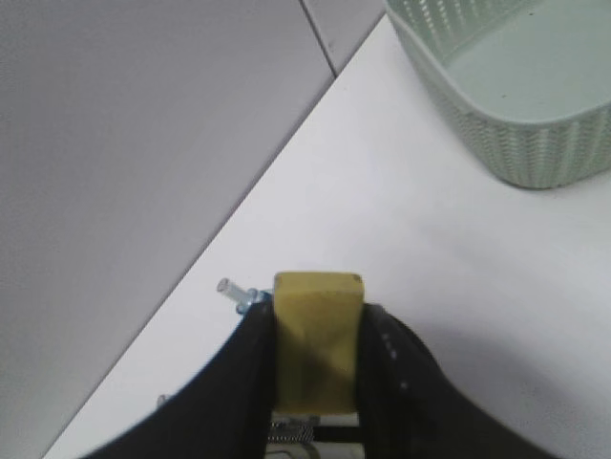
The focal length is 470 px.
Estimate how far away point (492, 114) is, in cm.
20.0
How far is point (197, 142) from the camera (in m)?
0.294
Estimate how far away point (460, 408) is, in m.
0.074
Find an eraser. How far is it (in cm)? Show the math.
Pixel: (315, 349)
Opposite edges: (318, 272), (318, 415)
Span in pixels = 415 - 272 = 143 px
True span ≈ 3.4 cm
Depth = focal length · true span / span in pixels = 470 · 3.4 / 143 = 11.2 cm
